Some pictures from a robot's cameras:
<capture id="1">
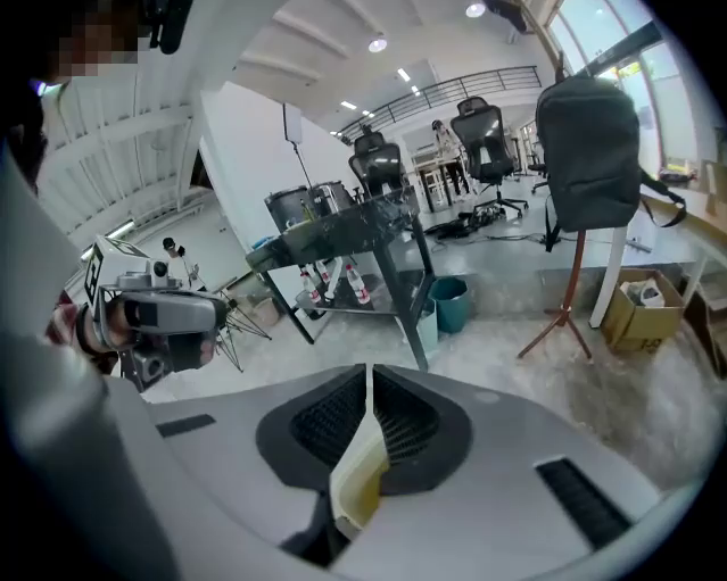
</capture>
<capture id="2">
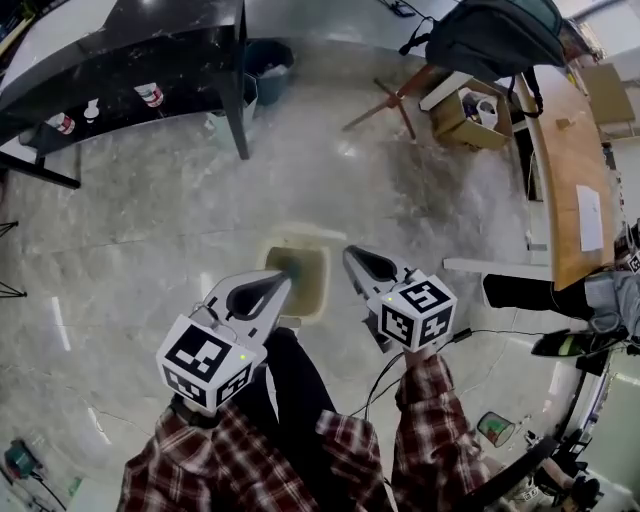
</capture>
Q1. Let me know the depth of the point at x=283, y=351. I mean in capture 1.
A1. 1.45 m

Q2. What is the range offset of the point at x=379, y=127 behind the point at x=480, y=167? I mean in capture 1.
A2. 3.23 m

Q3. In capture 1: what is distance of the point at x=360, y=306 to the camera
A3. 0.94 m

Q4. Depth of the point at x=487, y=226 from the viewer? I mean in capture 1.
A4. 1.35 m

